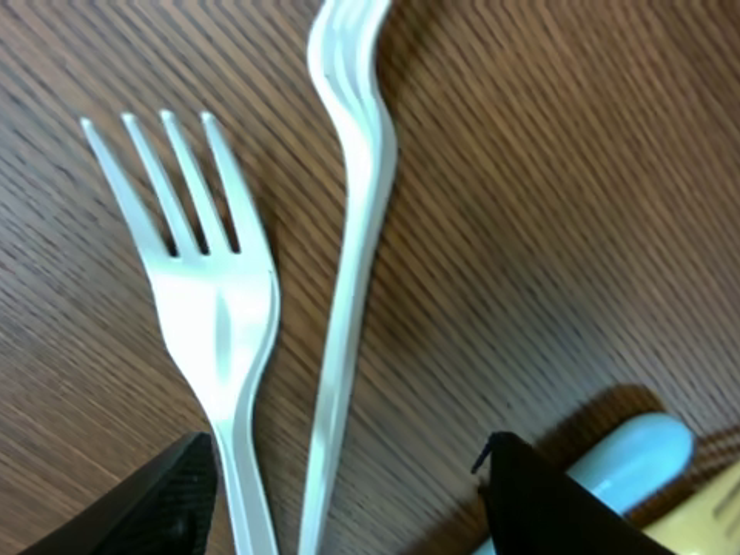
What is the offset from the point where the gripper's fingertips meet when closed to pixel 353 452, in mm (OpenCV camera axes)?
(0, 10, 29)

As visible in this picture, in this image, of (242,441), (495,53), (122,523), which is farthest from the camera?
(242,441)

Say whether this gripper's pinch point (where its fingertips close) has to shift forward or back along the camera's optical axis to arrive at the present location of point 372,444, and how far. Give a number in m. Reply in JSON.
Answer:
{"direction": "forward", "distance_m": 0.029}

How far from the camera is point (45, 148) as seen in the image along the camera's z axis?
97mm

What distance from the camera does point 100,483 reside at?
12.3 centimetres

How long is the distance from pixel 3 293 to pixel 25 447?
0.133 ft

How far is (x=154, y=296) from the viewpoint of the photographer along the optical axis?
0.353ft

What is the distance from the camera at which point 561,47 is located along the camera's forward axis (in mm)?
97

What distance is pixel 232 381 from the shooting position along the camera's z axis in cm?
11.2

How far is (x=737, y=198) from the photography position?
10.9 cm

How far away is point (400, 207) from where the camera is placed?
0.105 meters

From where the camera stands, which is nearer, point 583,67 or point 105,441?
point 583,67

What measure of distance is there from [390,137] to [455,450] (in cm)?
7.8

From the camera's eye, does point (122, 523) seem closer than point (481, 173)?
Yes

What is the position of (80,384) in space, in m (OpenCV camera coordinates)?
(-0.068, 0.025, 0.114)

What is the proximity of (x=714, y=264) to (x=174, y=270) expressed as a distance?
11.9cm

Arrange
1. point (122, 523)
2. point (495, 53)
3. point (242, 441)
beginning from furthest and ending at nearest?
point (242, 441) > point (495, 53) > point (122, 523)

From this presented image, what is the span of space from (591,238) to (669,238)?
18 mm

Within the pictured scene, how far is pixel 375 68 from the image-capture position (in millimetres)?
96

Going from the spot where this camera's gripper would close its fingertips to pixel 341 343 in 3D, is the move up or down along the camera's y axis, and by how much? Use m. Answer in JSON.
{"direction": "up", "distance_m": 0.019}

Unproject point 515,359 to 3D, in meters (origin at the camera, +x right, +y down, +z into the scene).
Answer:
(0.034, 0.019, 0.118)

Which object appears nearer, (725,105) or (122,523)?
(122,523)

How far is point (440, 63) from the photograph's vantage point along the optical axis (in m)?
0.097

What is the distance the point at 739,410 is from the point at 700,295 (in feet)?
0.116

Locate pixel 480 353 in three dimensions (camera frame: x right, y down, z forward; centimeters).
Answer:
(2.5, 1.8, 11.7)

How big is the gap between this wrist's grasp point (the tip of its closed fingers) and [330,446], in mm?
29

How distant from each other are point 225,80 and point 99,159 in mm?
30
